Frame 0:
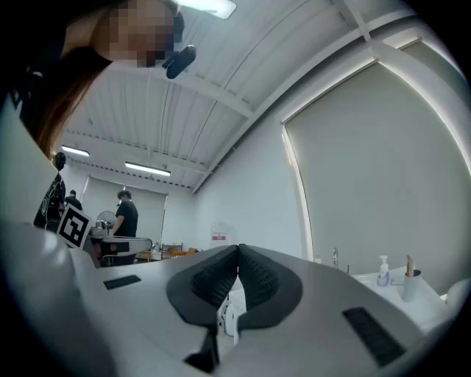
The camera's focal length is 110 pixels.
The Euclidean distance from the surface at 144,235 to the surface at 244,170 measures 4.419 m.
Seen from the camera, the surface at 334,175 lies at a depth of 0.799 m.
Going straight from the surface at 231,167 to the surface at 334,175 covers 1.716 m.
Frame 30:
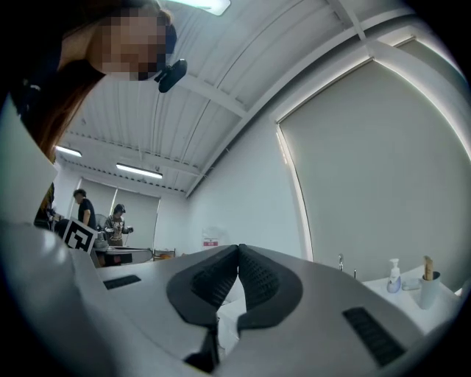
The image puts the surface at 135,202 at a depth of 3.408 m.
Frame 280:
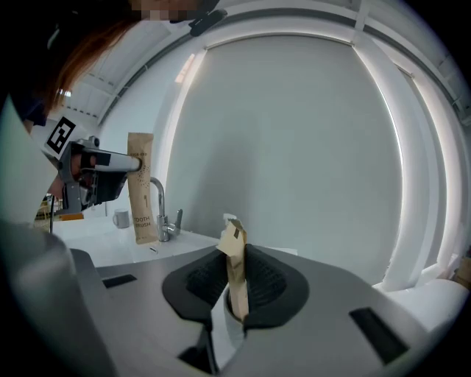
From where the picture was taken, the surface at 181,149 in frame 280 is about 0.674 m away.
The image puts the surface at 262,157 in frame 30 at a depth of 1.313 m.
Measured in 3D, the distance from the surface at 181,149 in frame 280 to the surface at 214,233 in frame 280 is 0.571 m.
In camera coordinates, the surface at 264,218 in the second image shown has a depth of 1.085 m.
